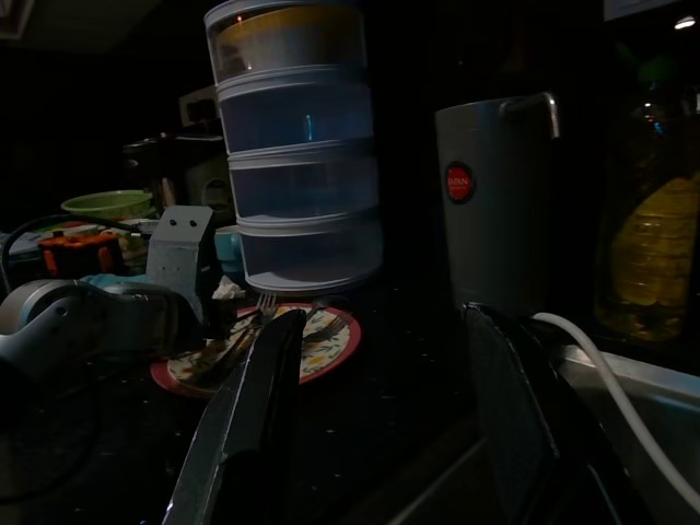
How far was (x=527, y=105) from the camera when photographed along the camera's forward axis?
0.386 metres

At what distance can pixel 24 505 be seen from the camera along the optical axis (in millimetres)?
289

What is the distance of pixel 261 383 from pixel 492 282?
1.427 ft

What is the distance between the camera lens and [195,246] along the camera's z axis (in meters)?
0.364

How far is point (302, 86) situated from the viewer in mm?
577

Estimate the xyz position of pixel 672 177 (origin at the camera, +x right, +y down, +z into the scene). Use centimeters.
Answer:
(28.8, -6.5, 39.4)

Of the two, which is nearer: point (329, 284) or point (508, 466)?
point (508, 466)

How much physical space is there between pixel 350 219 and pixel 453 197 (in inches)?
7.15

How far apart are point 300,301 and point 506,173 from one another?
317 mm

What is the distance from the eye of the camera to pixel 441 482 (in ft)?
1.057

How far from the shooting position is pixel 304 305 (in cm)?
54.7

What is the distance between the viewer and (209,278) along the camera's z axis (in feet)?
1.272

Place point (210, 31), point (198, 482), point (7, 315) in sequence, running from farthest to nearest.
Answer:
point (210, 31), point (7, 315), point (198, 482)

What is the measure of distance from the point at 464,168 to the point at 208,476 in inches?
17.57

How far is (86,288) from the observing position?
11.13 inches

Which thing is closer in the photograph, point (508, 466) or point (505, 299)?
point (508, 466)

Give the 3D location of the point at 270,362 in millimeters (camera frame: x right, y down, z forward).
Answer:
(-15, 21, 83)

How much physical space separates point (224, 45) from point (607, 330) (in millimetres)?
582

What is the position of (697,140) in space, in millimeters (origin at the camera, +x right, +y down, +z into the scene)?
(298, -94, 379)

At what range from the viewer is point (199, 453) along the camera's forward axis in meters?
0.067

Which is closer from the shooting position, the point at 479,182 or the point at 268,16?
the point at 479,182

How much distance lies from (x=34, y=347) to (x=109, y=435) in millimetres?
136

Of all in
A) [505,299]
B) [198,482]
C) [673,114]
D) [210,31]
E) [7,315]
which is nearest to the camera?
[198,482]
